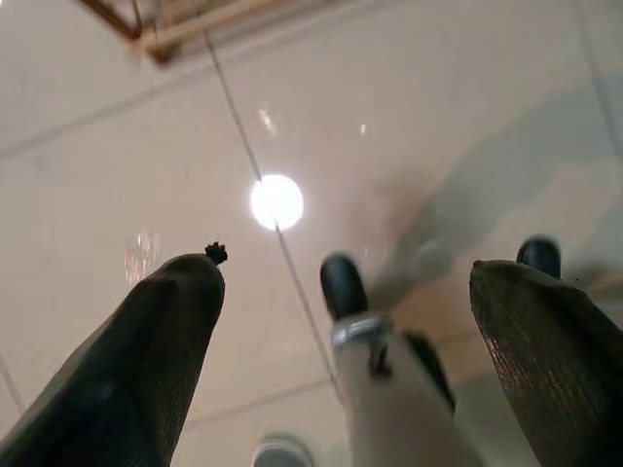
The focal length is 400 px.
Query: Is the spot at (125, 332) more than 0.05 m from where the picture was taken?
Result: yes
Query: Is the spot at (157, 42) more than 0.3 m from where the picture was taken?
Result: yes
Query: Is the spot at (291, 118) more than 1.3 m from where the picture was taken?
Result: no
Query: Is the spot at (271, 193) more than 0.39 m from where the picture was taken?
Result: yes
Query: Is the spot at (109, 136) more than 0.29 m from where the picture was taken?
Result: yes
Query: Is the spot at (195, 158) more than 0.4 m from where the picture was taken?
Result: yes
